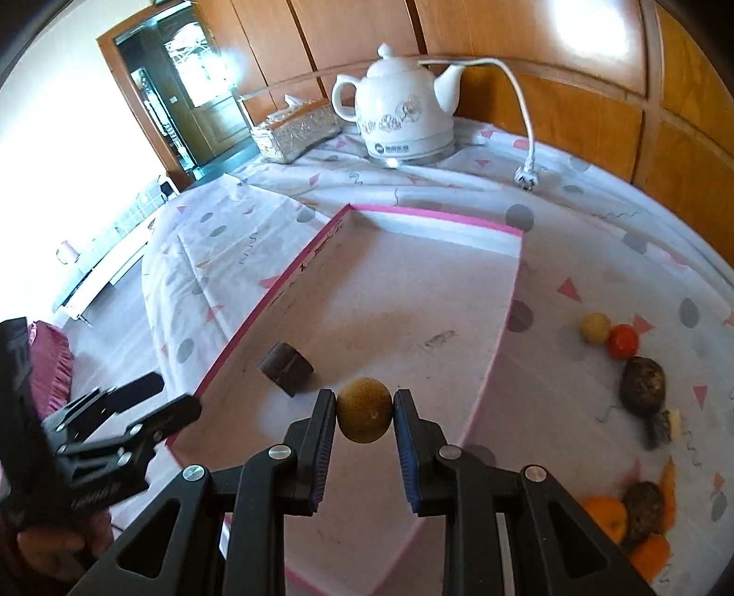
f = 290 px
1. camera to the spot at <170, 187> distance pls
169.8 centimeters
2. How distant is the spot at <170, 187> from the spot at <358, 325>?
226.1 centimeters
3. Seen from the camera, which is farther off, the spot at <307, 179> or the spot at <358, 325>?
the spot at <307, 179>
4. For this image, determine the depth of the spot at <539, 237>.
24.6 centimeters
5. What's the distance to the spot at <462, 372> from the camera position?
18.5 centimeters
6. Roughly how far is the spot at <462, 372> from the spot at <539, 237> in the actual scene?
16.7 centimeters
